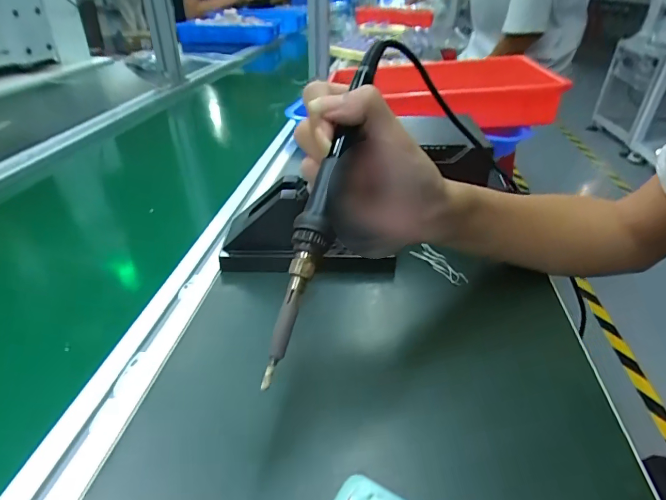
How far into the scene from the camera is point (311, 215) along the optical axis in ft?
0.699

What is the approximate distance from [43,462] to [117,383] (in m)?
0.055

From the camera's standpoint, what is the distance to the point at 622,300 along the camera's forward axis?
1.890 feet

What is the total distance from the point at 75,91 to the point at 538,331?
1249mm

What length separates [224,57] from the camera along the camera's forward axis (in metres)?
1.238

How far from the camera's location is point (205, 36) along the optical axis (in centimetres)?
152.1

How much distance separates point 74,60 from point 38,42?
9.7cm

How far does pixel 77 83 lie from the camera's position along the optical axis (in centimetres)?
109.0

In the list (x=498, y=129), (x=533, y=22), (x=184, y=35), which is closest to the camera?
(x=498, y=129)

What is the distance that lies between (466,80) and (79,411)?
2.826ft

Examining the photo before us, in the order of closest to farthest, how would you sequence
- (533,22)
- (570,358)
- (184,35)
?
(570,358) → (533,22) → (184,35)

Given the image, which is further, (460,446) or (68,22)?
(68,22)

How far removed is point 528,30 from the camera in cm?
99.8

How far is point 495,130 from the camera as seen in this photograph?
0.611m

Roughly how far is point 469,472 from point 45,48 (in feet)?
4.174

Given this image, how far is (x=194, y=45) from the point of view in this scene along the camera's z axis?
1551 millimetres

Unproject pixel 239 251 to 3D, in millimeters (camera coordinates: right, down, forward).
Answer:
(-84, 1, 370)

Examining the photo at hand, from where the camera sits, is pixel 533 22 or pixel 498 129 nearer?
pixel 498 129

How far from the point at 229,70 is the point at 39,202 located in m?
0.634

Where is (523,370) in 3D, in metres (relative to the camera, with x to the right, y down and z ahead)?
(0.167, 0.106, 0.360)

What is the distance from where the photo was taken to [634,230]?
35.1cm

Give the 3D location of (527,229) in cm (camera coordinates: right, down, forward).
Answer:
(15.3, -1.6, 32.5)

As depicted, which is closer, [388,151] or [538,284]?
[388,151]
